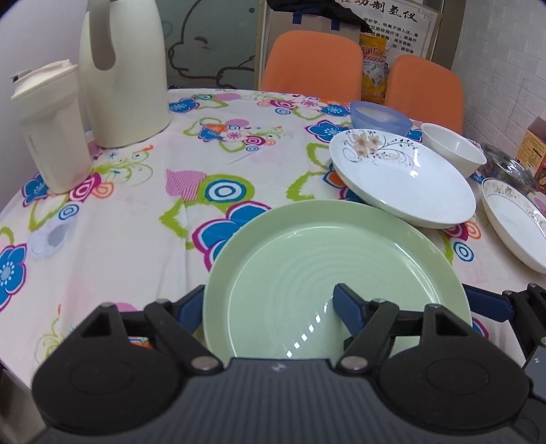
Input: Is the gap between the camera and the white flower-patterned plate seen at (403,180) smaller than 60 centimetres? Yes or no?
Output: yes
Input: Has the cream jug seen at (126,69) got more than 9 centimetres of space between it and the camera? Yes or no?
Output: yes
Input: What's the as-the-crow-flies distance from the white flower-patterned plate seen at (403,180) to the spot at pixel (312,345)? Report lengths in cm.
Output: 23.5 centimetres
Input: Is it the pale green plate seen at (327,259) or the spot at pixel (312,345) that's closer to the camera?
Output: the spot at pixel (312,345)
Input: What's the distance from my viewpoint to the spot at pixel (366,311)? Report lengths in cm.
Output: 10.9 centimetres
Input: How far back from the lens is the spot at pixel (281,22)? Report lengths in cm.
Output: 89.4 centimetres
